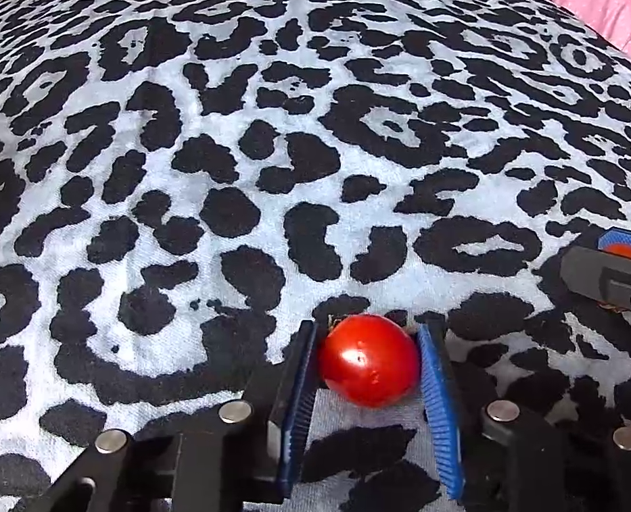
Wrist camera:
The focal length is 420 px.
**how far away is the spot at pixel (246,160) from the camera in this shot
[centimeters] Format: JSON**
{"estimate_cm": 18.4}

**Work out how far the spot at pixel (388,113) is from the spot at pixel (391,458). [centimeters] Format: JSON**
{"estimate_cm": 16.6}

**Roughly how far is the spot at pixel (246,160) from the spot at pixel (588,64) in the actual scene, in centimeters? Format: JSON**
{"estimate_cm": 28.8}

